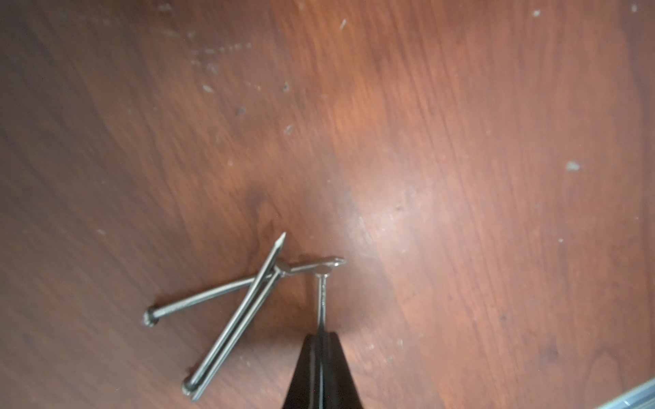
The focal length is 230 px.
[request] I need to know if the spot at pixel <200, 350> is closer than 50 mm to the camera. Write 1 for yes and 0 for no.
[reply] 0
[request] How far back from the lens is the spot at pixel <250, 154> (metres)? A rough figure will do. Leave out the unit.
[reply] 0.08
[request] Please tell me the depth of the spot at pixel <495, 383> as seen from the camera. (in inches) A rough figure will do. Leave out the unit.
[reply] 5
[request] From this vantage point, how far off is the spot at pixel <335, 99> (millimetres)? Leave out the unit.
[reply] 79
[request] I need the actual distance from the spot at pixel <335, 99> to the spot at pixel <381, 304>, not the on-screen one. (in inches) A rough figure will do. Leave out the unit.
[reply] 3
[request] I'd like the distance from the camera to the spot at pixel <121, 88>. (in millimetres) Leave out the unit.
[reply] 69
